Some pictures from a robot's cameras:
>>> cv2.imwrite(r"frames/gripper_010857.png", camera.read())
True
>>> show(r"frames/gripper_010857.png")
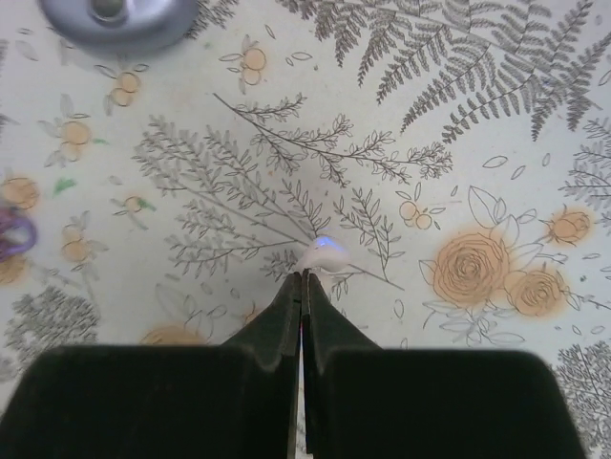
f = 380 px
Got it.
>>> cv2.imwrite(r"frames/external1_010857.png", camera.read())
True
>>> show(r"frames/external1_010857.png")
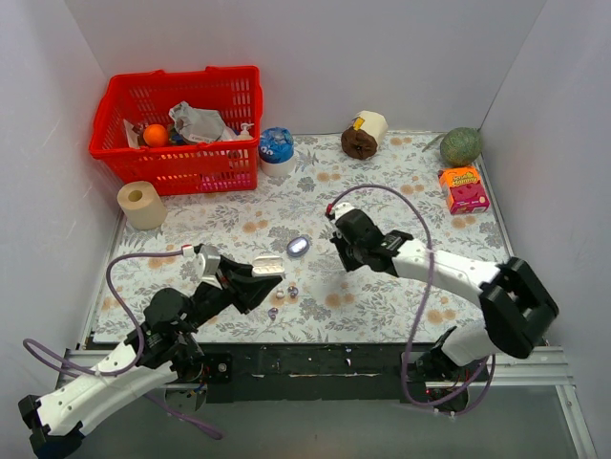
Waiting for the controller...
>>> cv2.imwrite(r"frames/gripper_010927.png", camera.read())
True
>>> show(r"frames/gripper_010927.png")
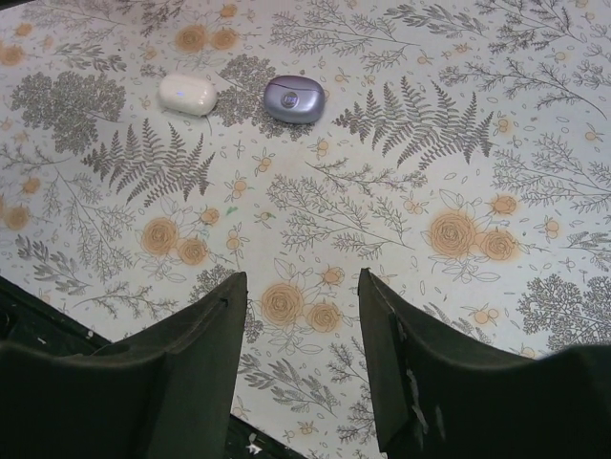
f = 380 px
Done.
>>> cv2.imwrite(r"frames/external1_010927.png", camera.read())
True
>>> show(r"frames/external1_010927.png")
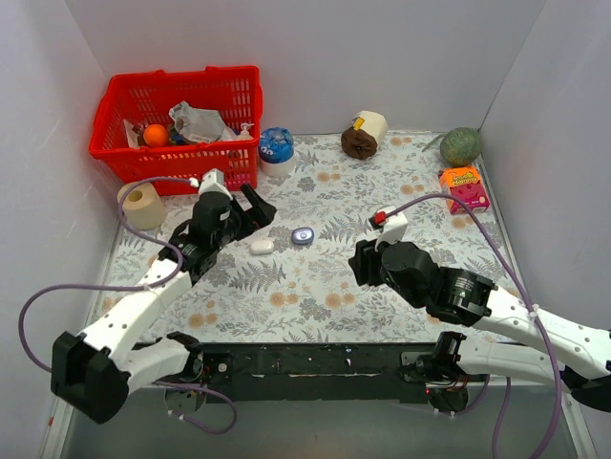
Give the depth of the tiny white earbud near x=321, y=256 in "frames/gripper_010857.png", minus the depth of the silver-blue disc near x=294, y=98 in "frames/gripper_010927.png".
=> -6.9 inches
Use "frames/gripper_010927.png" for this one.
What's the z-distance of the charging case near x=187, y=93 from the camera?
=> 15.5 inches
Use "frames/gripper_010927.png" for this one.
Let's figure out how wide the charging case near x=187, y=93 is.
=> 1.5 inches
